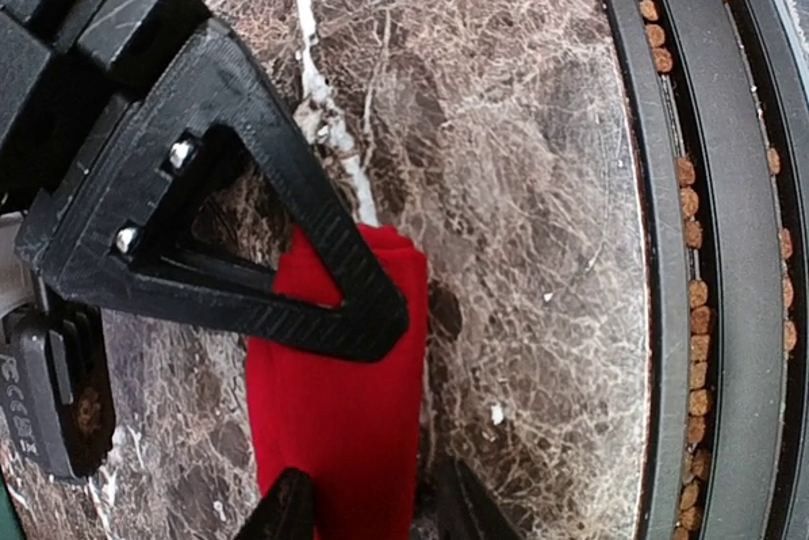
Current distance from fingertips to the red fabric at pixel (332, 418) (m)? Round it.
0.02

